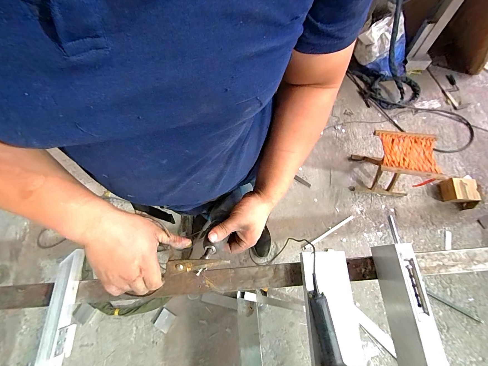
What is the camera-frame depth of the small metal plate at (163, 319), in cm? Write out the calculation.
Edges: (170, 311), (158, 330)
Physical size parallel to the image plane ≈ 11.6 cm
Apparent size = sqrt((170 - 158)^2 + (330 - 311)^2) = 22 px
Focal length ≈ 210 px
Depth = focal length * physical size / apparent size = 210 * 11.6 / 22 = 110.7 cm
